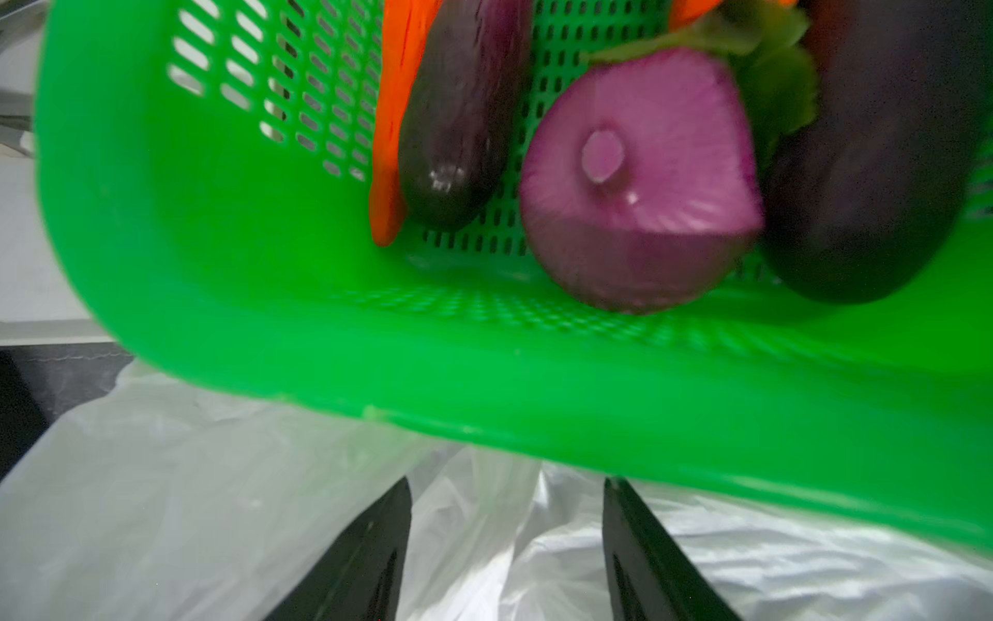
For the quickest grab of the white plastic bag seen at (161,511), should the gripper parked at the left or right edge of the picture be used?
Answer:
Left
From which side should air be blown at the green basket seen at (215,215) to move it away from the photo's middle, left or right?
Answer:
Right
